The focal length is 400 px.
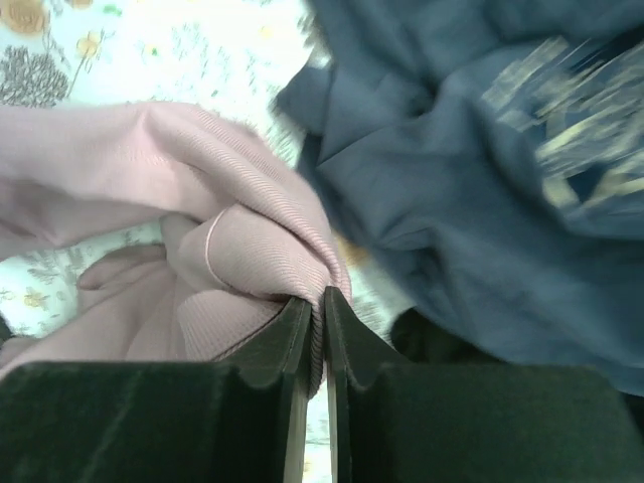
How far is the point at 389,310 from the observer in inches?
13.90

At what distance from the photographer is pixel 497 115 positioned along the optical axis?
0.224 m

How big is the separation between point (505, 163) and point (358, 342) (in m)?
0.188

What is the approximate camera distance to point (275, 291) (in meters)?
0.133

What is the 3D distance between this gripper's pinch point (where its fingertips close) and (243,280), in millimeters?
29

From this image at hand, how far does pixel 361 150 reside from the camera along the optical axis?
0.277 metres

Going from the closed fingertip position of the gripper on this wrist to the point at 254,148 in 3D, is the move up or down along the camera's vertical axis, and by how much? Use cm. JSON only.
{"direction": "up", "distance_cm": 6.2}

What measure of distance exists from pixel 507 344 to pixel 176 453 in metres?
0.264

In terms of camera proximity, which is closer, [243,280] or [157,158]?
[243,280]

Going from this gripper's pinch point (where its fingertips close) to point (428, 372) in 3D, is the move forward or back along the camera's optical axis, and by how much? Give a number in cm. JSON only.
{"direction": "back", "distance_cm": 11.0}

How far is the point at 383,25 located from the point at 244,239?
26.9 centimetres

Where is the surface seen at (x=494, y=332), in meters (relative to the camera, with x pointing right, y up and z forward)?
(0.112, -0.056, 0.256)

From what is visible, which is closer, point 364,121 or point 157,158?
point 157,158

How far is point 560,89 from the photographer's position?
291 mm

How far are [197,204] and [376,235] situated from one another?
151 millimetres

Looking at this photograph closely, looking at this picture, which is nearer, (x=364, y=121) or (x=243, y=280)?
(x=243, y=280)

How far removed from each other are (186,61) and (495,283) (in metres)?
0.273

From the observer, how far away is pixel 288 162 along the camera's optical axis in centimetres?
32.7

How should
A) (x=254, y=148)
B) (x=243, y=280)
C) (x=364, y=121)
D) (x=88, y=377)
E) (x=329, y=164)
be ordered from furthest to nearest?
(x=329, y=164) > (x=364, y=121) > (x=254, y=148) > (x=243, y=280) > (x=88, y=377)

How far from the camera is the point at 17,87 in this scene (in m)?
0.270

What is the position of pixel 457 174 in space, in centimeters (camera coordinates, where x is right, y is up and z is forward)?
(9.1, 4.8, 26.5)

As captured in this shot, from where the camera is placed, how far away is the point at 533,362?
25.3 centimetres

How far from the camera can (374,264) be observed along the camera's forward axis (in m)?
0.348

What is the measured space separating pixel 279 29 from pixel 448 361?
30.7cm

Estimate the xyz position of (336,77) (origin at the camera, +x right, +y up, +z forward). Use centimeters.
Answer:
(1.0, 11.5, 27.1)

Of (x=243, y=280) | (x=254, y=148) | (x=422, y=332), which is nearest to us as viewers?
(x=243, y=280)

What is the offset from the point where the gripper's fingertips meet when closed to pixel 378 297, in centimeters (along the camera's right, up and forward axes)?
(5.1, -2.6, 20.1)
